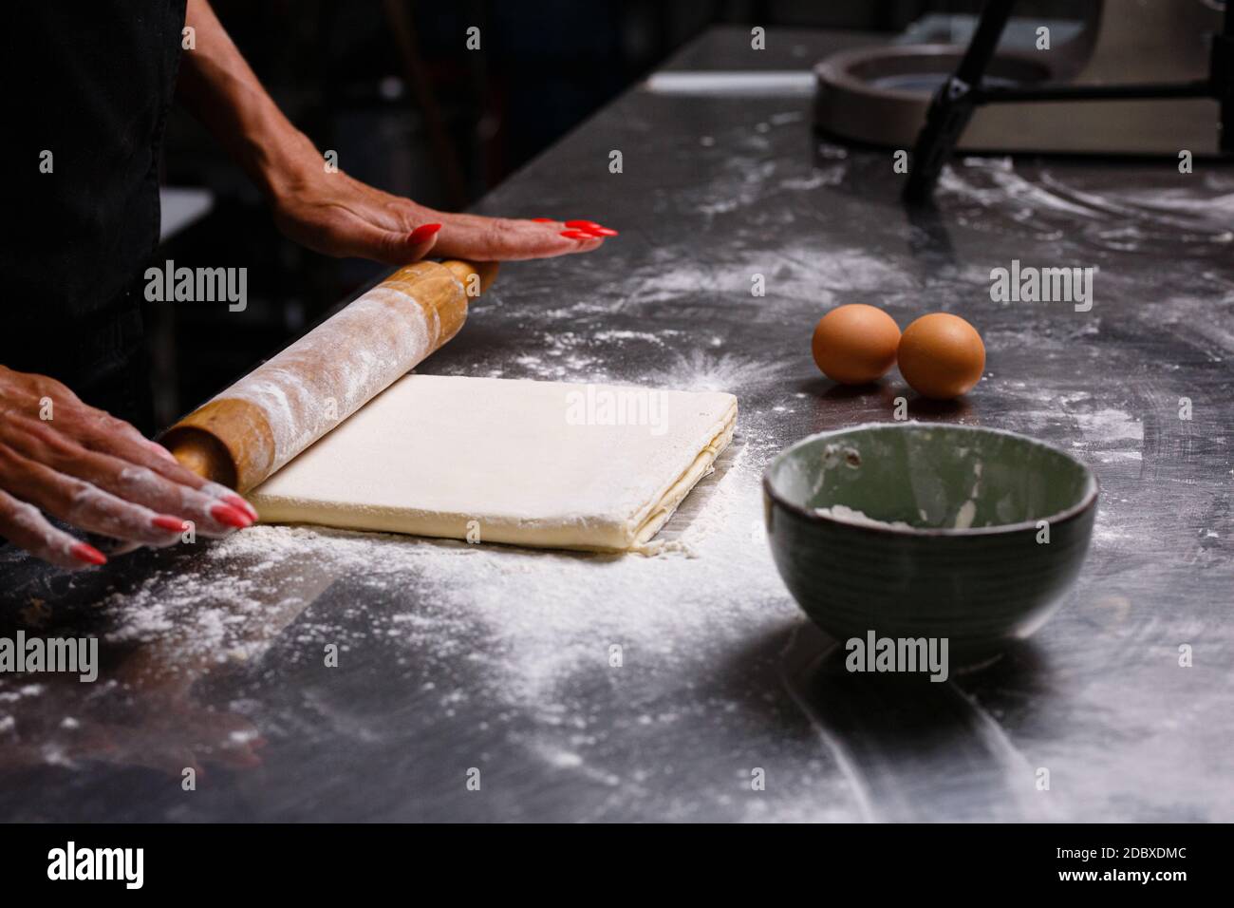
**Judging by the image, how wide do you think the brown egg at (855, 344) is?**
roughly 45mm

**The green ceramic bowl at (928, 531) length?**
roughly 133mm

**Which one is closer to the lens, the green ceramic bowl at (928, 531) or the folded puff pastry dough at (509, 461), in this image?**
the green ceramic bowl

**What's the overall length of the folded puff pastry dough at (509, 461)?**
roughly 242mm

